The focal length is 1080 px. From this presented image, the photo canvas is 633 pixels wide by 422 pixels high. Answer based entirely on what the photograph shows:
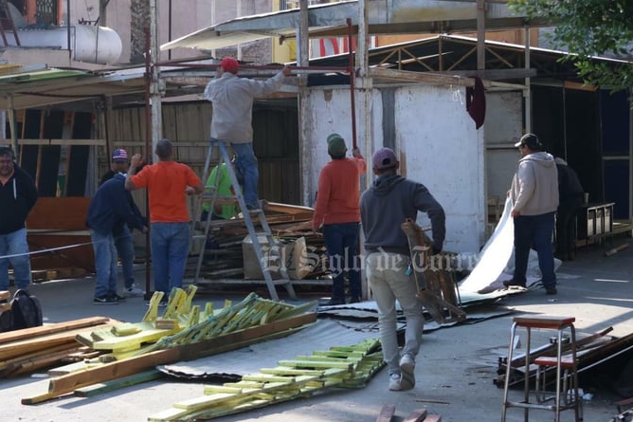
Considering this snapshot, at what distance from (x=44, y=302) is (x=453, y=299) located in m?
5.68

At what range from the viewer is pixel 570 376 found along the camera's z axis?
26.8 ft

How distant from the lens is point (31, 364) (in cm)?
934

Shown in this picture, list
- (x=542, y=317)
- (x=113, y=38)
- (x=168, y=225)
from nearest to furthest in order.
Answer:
(x=542, y=317), (x=168, y=225), (x=113, y=38)

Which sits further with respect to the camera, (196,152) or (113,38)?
(113,38)

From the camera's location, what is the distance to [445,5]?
52.5ft

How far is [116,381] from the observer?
28.7 ft

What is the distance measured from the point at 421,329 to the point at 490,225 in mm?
8113

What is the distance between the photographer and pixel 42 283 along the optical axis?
1565 cm

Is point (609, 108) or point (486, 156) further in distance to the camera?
point (609, 108)

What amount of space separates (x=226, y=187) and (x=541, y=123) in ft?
24.6

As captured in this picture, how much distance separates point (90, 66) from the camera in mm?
29649

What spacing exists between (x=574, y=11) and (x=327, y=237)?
5413 mm

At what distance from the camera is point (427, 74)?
14794mm

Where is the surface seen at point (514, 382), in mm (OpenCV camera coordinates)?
(1496, 1299, 8202)

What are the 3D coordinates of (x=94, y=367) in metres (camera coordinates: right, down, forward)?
(-1.79, 1.26, 8.76)

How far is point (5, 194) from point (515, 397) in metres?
6.89

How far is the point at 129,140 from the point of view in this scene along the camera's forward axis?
19.8 m

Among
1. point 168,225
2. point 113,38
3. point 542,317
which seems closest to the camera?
point 542,317

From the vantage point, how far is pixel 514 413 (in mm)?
7743

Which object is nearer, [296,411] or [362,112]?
[296,411]

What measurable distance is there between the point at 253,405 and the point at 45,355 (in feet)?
8.36

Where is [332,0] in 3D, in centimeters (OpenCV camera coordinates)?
(48, -651, 3340)
